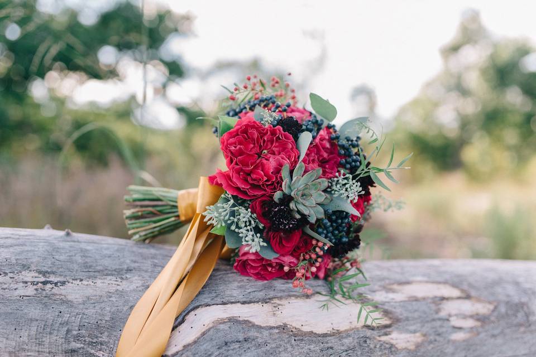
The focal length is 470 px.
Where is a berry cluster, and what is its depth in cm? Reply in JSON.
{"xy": [307, 265], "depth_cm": 64.2}
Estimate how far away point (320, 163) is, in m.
0.642
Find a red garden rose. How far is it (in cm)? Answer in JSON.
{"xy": [254, 159], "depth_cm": 59.5}
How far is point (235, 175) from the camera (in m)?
0.587
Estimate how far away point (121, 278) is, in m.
0.648
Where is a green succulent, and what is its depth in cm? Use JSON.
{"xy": [304, 192], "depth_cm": 58.4}
